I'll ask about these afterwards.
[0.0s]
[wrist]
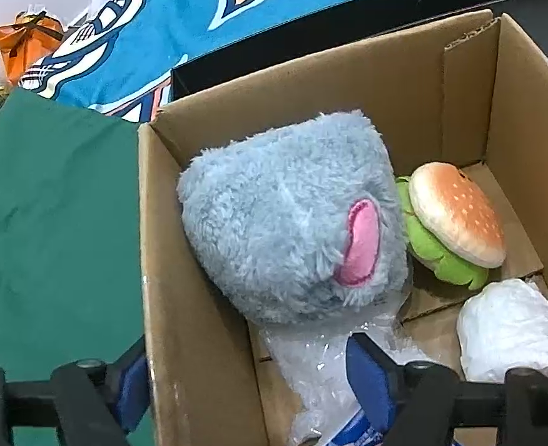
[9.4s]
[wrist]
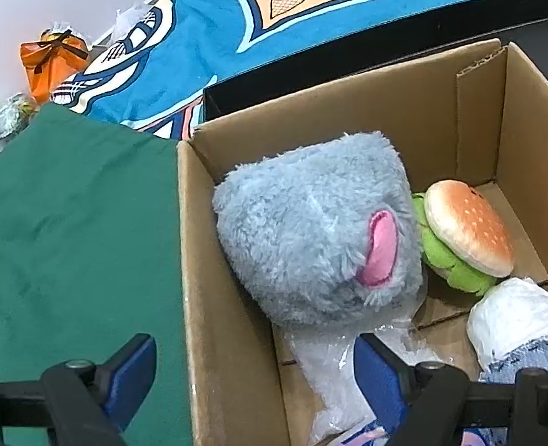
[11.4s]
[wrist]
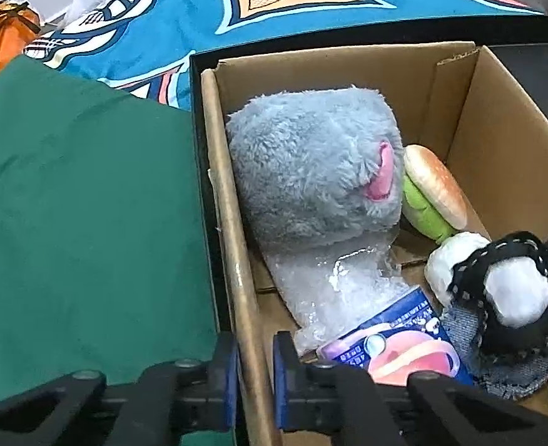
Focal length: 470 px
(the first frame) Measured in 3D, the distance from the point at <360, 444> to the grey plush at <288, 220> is 7.5 cm.
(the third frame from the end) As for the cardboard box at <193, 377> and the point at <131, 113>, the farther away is the point at <131, 113>.
